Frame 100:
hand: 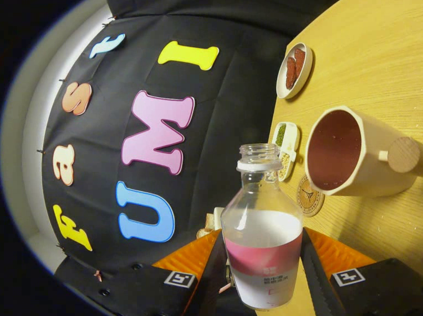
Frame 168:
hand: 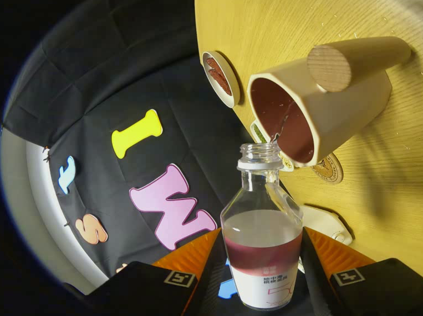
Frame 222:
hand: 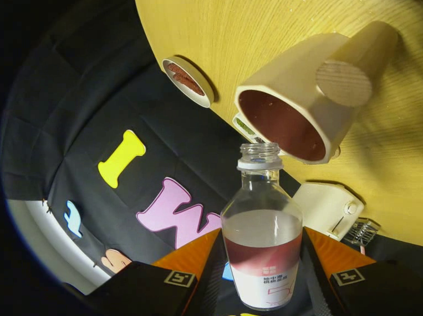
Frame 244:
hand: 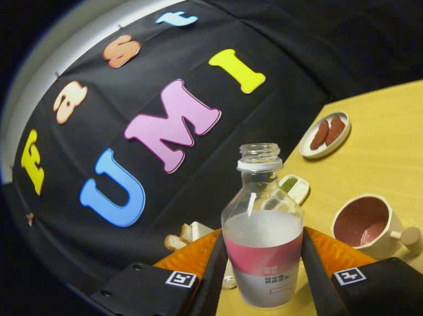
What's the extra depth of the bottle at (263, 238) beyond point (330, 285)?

5.1 cm

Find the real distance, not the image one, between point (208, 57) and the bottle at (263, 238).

92.5 cm

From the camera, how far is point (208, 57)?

78.0 cm

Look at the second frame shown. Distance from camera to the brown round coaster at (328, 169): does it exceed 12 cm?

yes

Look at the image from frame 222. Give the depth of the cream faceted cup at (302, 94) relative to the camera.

8.1 cm

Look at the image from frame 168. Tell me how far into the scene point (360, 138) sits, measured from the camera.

17.7 cm

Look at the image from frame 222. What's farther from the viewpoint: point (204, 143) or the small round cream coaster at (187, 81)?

point (204, 143)

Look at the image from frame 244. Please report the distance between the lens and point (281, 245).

9.9 cm

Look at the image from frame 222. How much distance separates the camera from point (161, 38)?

37.2 cm

